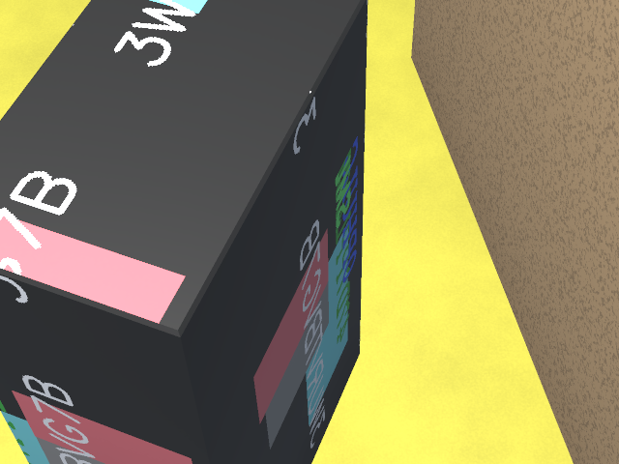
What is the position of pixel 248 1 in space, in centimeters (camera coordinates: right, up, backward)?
(-1.4, 5.1, -24.8)

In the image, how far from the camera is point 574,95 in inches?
11.42

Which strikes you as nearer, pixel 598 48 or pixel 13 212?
pixel 13 212

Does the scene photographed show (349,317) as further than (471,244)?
No

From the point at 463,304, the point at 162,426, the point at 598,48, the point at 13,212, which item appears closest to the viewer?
the point at 13,212

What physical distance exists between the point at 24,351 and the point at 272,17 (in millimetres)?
89

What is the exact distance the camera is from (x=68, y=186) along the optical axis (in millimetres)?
218

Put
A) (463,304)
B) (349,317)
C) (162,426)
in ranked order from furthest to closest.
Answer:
(463,304)
(349,317)
(162,426)

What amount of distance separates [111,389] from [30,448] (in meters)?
0.064

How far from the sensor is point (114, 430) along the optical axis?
0.248 m

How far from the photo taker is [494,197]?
1.251 ft

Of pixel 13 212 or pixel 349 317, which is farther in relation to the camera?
pixel 349 317

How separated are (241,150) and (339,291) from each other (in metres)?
0.102

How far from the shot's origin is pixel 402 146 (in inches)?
17.04

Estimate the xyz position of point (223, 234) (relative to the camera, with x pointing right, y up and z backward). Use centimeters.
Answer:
(-1.6, 0.0, -21.0)

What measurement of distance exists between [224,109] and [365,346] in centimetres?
16.9

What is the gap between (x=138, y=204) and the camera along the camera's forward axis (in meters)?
0.215

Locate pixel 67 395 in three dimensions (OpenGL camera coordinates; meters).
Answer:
(-0.053, -0.036, -0.243)

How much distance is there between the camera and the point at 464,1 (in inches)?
14.58

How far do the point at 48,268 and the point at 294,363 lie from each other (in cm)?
9.8

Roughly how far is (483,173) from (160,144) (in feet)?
0.620

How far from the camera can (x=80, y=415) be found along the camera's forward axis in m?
0.249

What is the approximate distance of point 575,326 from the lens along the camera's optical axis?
1.067 ft
